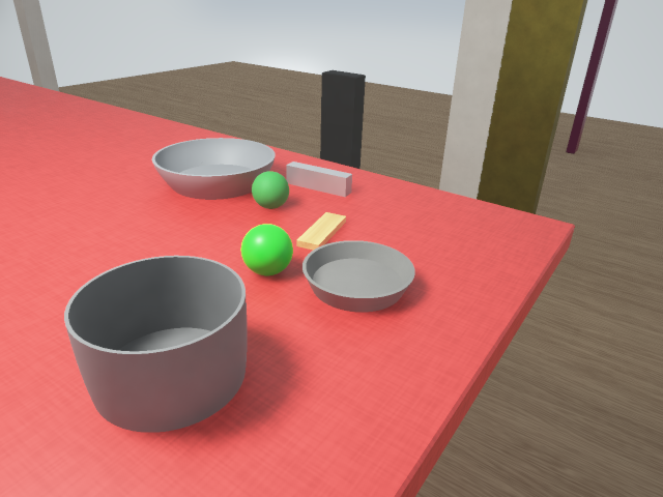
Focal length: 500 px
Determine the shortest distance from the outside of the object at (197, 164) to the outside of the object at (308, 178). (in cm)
1.5 cm
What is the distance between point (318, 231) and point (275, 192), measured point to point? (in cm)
7.0 cm
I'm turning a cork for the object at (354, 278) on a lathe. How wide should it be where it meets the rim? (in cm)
8.5 cm
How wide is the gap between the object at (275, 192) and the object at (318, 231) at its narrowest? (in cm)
4.5 cm
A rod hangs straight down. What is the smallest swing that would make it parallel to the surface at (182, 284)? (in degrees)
2°
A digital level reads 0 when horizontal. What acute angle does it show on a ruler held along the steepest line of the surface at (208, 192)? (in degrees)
59°
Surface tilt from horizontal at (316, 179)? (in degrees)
90°
